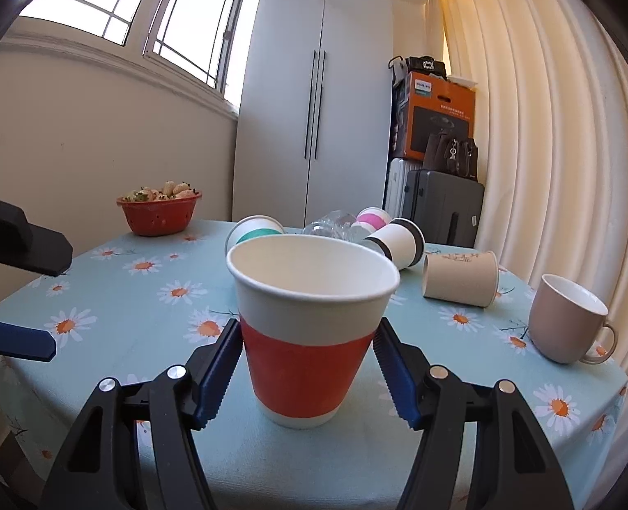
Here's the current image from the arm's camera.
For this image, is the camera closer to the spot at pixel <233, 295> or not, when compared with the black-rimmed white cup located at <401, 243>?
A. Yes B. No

A

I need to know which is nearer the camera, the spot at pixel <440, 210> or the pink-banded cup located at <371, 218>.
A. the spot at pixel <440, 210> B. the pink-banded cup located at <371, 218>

B

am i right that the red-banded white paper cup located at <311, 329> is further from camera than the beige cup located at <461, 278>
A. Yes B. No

B

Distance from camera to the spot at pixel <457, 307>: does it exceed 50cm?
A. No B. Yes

A

